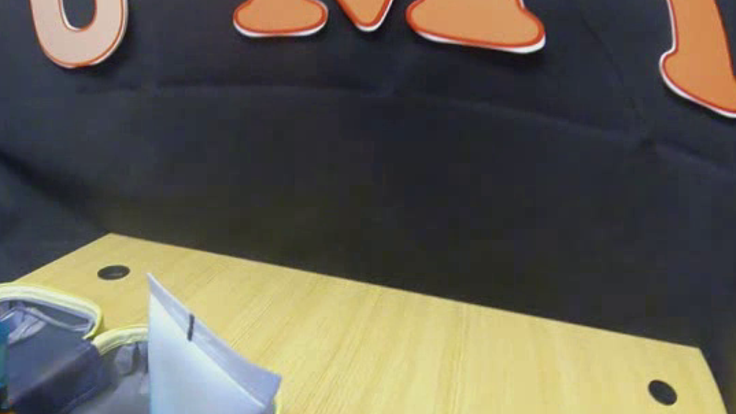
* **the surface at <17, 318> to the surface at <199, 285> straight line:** 27.2 centimetres
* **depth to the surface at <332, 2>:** 47.5 centimetres
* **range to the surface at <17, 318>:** 38.3 centimetres
